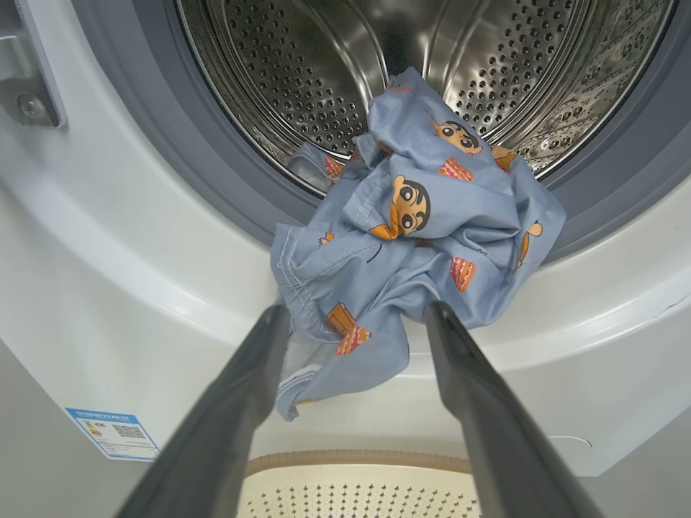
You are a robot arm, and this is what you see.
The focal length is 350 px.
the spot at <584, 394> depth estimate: 28 centimetres
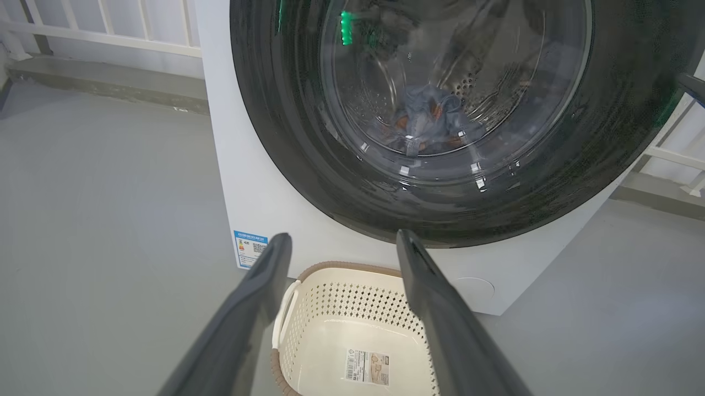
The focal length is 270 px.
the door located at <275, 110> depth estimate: 32 centimetres
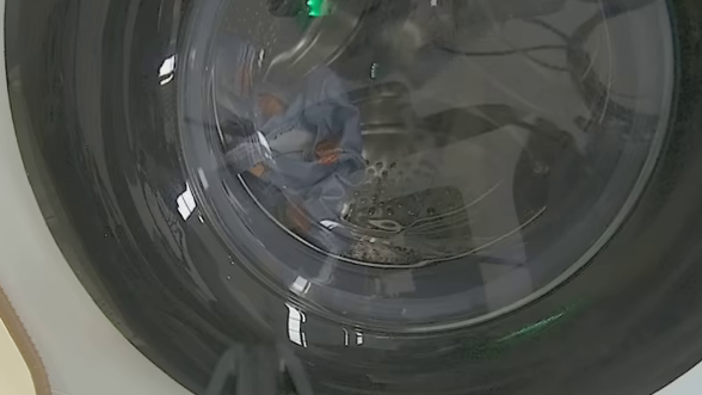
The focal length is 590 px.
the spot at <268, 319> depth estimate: 40 centimetres
